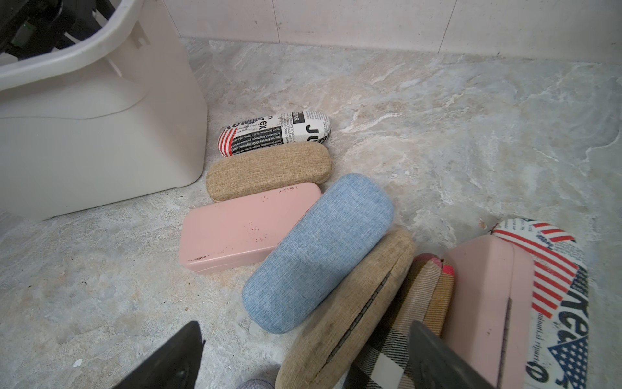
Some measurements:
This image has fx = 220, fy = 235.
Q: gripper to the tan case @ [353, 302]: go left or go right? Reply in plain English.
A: To line up with the tan case @ [353, 302], the gripper must shift right.
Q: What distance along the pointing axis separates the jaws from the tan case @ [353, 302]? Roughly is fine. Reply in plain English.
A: The fingertips would draw level with the tan case @ [353, 302] after a forward move of 5 centimeters.
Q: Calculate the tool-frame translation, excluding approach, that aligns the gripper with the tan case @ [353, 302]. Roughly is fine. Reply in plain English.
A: The sideways and vertical offset from the gripper's axis to the tan case @ [353, 302] is 4 centimeters right and 4 centimeters down.
